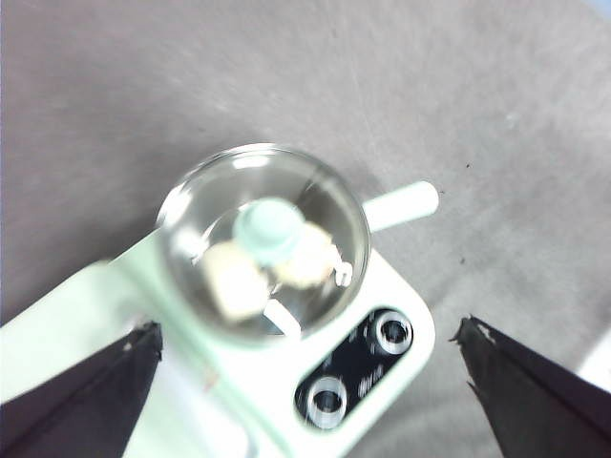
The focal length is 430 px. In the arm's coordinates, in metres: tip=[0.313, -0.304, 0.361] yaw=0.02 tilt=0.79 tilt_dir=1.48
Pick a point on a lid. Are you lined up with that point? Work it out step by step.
Lid: pixel (263, 231)
Going straight down, the gripper lands at: (278, 395)
Error right in the picture: about -0.018 m
Error up in the picture: about 0.092 m
Picture right, in the arm's axes = (cos(yaw), sin(yaw)) = (cos(0.02), sin(0.02)) = (1.000, 0.020)
Picture up, in the arm's axes = (-sin(yaw), cos(yaw)) = (-0.020, 1.000)
Move = error right * picture right + error up * picture up = -0.018 * (1.000, 0.020) + 0.092 * (-0.020, 1.000) = (-0.020, 0.092) m
Target = tip + move = (0.313, -0.304) + (-0.020, 0.092) = (0.293, -0.212) m
Length of the move = sqrt((-0.020)^2 + 0.092^2) = 0.094 m
Lined up (within 0.02 m)? 0.094 >= 0.02, so no
